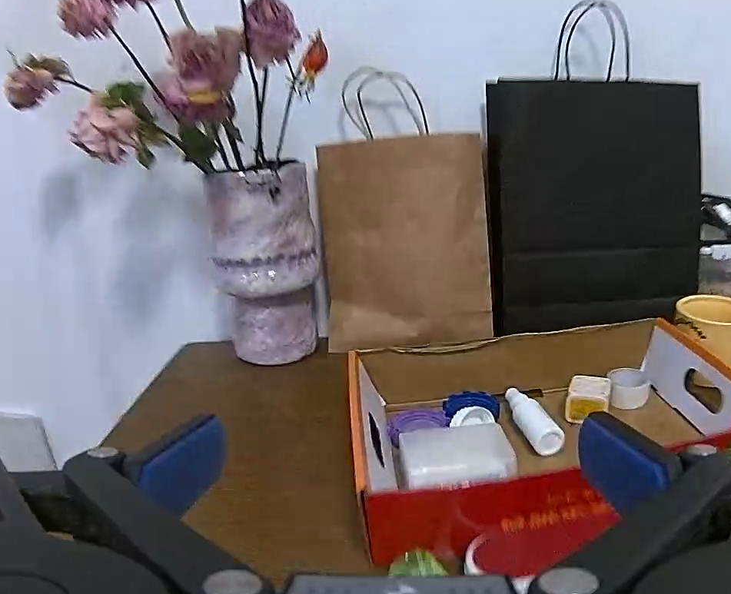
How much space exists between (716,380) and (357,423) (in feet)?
1.06

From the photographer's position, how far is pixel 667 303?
0.63m

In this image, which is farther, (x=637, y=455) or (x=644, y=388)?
(x=644, y=388)

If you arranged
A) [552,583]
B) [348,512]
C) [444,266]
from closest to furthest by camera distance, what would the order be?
[552,583] → [348,512] → [444,266]

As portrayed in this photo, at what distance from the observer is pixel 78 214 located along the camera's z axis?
0.78 metres

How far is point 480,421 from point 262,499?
0.644ft

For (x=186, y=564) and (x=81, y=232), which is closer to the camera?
(x=186, y=564)

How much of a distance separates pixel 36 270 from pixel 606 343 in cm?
82.6

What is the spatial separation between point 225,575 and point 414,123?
0.69 m

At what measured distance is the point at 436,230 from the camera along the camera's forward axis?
2.222ft

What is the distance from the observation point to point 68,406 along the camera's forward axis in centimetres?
89.1

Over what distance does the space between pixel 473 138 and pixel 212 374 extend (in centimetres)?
42.7

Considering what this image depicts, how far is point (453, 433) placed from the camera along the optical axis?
0.45 meters

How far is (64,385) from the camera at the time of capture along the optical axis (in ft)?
2.88

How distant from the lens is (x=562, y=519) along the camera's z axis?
34.9cm

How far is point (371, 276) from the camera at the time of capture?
2.325 ft

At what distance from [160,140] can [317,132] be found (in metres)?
0.21

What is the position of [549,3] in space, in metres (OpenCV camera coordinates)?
(0.233, -0.377, 0.642)

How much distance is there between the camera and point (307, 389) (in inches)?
25.20

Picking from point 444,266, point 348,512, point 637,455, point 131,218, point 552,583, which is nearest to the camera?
point 552,583

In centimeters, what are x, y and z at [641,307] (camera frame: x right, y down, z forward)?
(33.3, 1.5, 64.0)

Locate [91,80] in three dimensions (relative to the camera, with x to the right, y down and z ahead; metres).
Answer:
(-0.398, -0.305, 0.716)

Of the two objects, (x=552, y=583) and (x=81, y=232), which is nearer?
(x=552, y=583)
